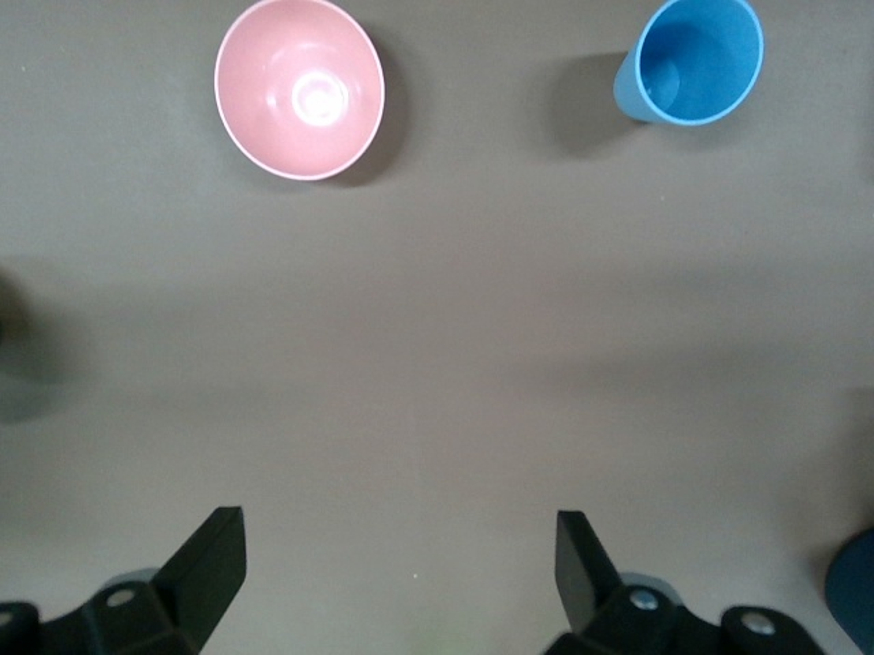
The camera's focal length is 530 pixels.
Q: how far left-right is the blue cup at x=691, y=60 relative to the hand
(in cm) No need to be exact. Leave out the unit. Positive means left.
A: -22
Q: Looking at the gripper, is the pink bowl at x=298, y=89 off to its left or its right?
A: left
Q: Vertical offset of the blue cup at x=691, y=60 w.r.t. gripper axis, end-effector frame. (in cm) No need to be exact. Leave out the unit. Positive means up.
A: +24
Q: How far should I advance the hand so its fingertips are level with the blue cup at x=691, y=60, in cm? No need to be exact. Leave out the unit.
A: 29
